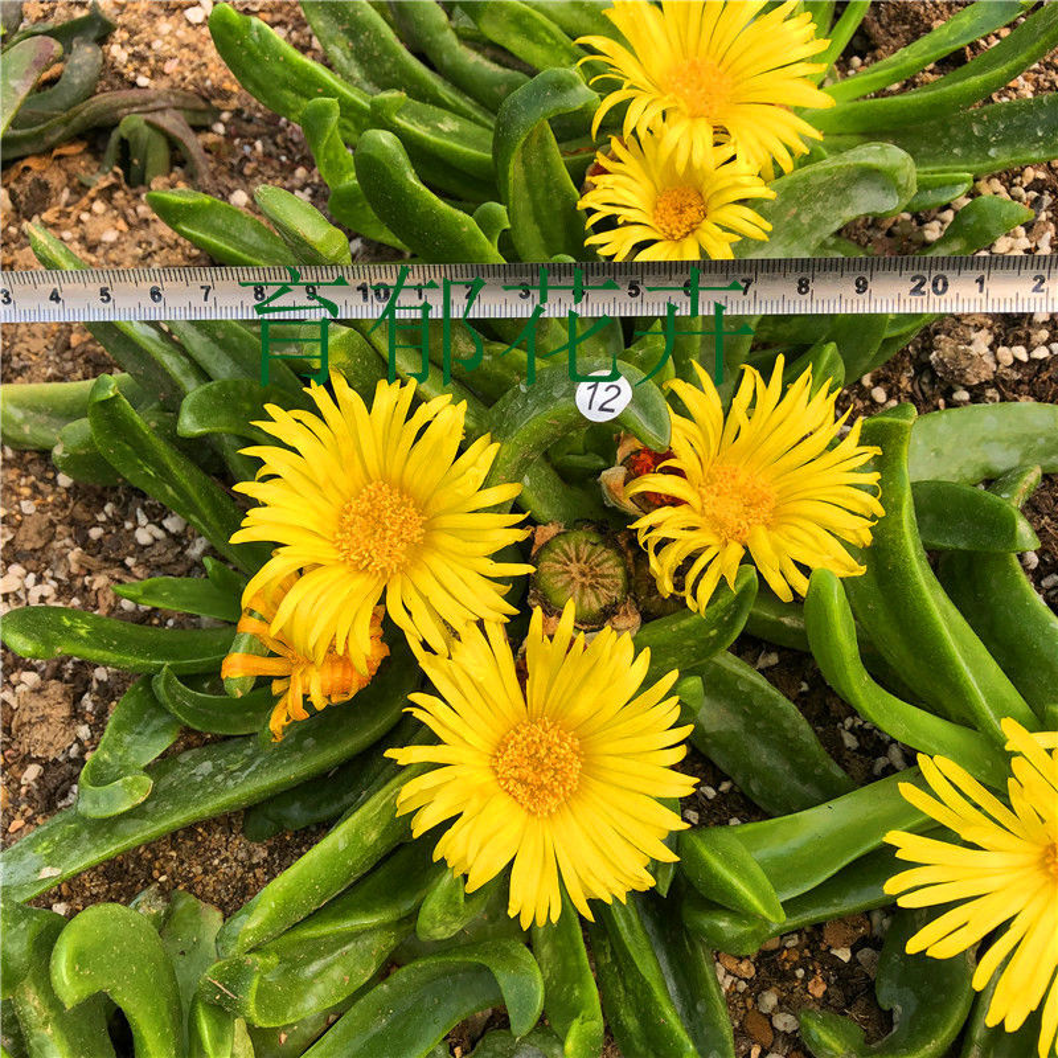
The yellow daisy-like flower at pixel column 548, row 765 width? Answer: ~54 mm.
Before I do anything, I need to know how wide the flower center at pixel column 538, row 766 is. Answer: ~17 mm.
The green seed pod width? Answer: ~18 mm.
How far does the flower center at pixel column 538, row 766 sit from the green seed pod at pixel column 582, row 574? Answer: ~38 mm.
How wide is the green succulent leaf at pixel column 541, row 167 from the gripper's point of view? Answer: ~14 mm.
